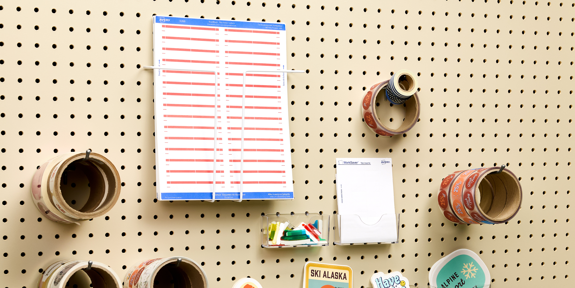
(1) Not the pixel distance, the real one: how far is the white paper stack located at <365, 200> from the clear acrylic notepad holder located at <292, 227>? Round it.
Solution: 13 cm
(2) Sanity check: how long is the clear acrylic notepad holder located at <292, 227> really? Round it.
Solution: 10 cm
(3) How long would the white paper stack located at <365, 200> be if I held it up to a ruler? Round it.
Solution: 14 cm
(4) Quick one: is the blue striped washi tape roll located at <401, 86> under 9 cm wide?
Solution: Yes
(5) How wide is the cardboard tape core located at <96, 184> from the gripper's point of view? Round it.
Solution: 9 cm
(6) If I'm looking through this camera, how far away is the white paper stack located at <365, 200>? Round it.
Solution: 86 cm
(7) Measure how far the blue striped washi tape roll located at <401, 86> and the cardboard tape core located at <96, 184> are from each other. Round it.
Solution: 50 cm
